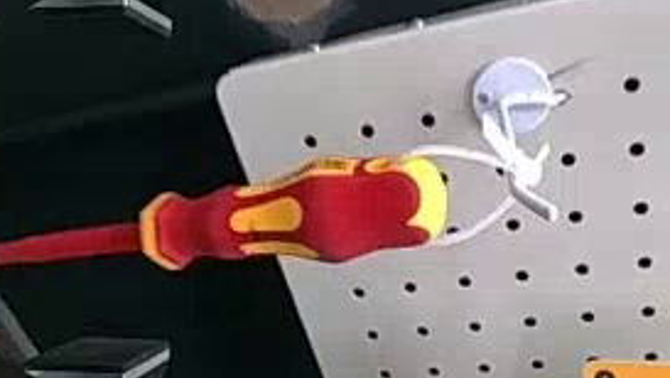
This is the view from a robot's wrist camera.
Camera-wise, the red-and-yellow screwdriver @ (310, 214) or the thin red shaft @ (52, 246), which is closer?
red-and-yellow screwdriver
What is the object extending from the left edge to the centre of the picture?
A red-and-yellow screwdriver.
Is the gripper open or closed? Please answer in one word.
Open
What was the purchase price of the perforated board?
The price of the perforated board cannot be determined from the photo.
